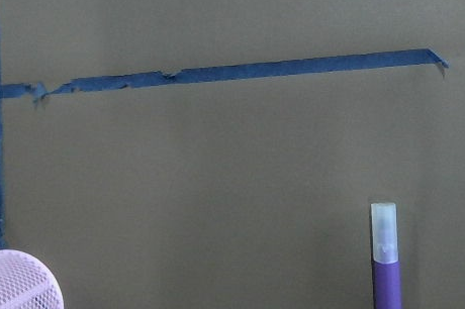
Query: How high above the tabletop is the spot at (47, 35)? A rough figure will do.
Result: It's 0 in up.
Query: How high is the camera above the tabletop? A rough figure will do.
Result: It's 12 in up.
